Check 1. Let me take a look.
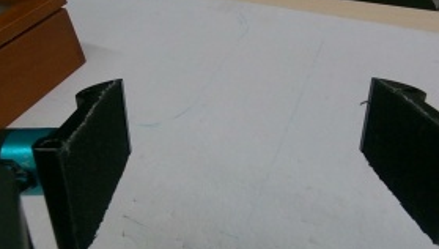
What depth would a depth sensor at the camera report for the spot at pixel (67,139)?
7.5 centimetres

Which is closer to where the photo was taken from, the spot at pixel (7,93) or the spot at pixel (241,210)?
The spot at pixel (241,210)

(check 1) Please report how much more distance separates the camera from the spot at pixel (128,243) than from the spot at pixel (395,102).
8.4 centimetres

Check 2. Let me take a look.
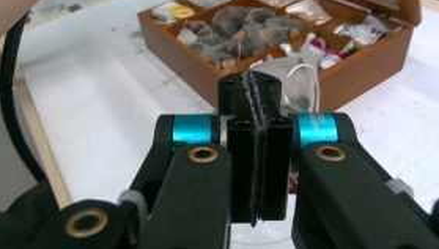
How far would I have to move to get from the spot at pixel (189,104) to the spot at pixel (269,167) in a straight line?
28.2 centimetres

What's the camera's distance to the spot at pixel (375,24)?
35.9 centimetres

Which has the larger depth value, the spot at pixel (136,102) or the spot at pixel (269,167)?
The spot at pixel (136,102)

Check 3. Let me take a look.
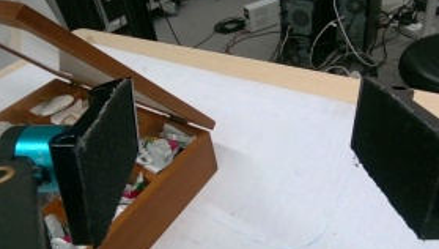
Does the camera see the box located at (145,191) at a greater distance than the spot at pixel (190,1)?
No

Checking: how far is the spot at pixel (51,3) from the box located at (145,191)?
184.3 centimetres

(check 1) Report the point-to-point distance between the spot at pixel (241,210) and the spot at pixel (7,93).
18.6 centimetres

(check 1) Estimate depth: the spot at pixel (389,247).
16.9 centimetres

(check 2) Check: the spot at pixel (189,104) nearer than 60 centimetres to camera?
Yes

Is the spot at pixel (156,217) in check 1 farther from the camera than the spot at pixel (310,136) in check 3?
No

